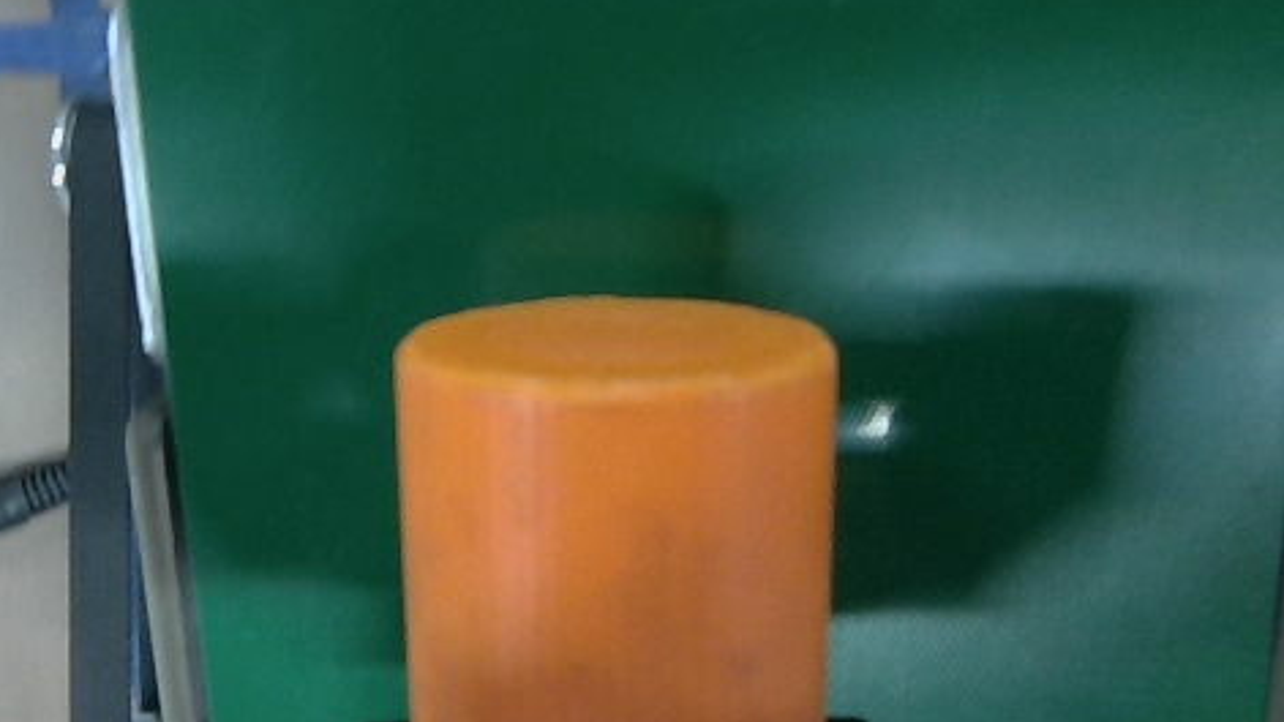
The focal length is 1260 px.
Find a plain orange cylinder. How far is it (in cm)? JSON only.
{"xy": [620, 459], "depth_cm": 12.0}
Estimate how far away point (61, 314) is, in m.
0.255
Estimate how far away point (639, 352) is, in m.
0.131
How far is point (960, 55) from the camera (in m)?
0.156
